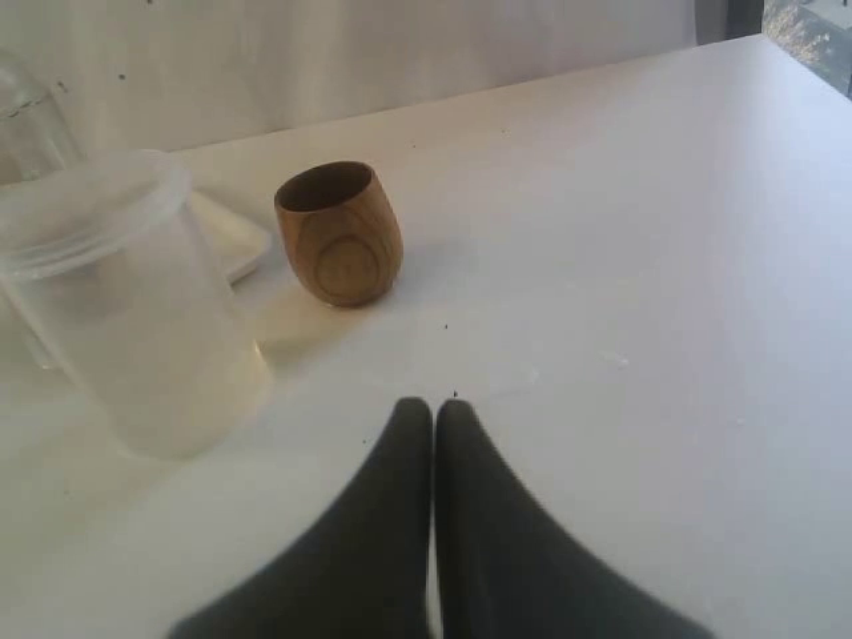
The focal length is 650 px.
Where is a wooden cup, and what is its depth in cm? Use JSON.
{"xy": [341, 236], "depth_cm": 42.5}
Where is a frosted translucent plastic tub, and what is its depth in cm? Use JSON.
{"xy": [111, 272], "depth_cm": 31.7}
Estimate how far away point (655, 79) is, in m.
0.685
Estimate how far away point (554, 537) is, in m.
0.074
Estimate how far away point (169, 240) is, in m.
0.337
